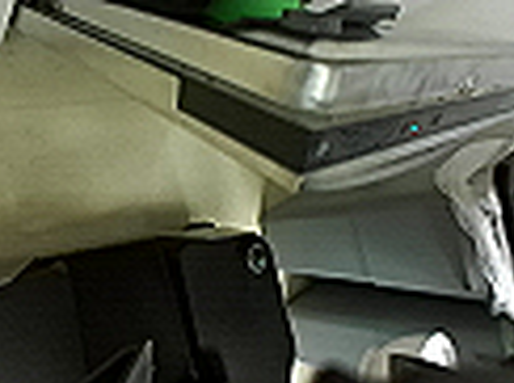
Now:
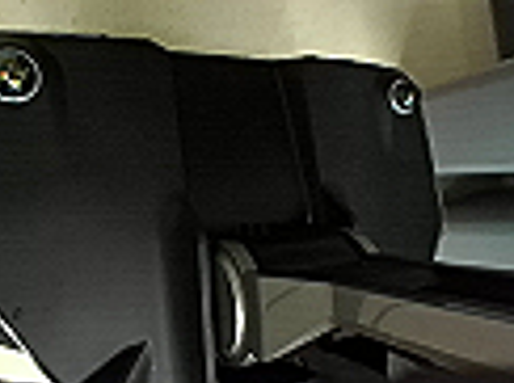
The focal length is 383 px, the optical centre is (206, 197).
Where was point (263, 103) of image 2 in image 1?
[151, 285]
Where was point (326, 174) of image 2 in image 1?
[203, 341]
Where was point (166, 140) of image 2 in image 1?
[72, 359]
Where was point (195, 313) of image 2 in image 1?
out of view
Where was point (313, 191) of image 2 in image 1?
[195, 356]
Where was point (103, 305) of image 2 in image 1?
out of view
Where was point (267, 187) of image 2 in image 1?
[159, 360]
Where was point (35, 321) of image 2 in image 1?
out of view
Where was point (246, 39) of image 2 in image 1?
[136, 186]
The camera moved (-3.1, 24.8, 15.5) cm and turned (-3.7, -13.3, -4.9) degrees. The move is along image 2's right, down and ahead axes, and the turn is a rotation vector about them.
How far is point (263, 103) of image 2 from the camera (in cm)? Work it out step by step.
Match in image 1: (151, 285)
Lens distortion: small
Corrected for the turn = (151, 285) rotated by (3.7, 13.3, 4.9) degrees = (234, 258)
Shift in y = 258 - 103 = 155 px
Pixels from centre = 258 - 197 = 61 px
Depth = (focal length * move down - pixels from centre * move ahead) / shift = (383 * 24.8 - 61 * 15.5) / 155 = (9498.4 - 945.5) / 155 = 8552.9 / 155 = 55.2 cm
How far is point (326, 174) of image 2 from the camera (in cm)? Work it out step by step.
Match in image 1: (203, 341)
Lens distortion: small
Corrected for the turn = (203, 341) rotated by (3.7, 13.3, 4.9) degrees = (281, 319)
Shift in y = 319 - 174 = 145 px
Pixels from centre = 319 - 197 = 122 px
Depth = (focal length * move down - pixels from centre * move ahead) / shift = (383 * 24.8 - 122 * 15.5) / 145 = (9498.4 - 1891) / 145 = 7607.4 / 145 = 52.5 cm
